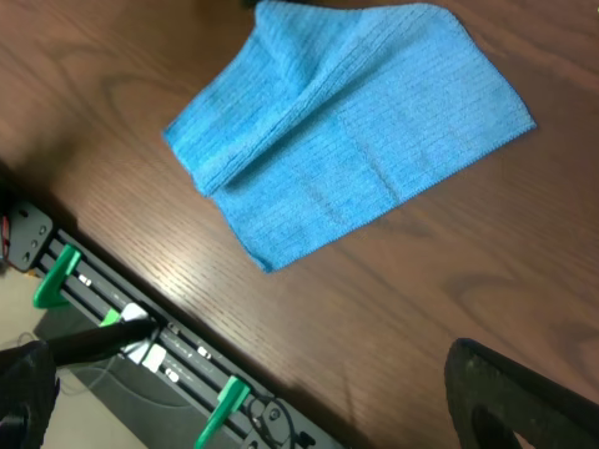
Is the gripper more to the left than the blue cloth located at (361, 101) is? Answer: yes
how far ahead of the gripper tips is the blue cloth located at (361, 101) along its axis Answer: 35.3 centimeters
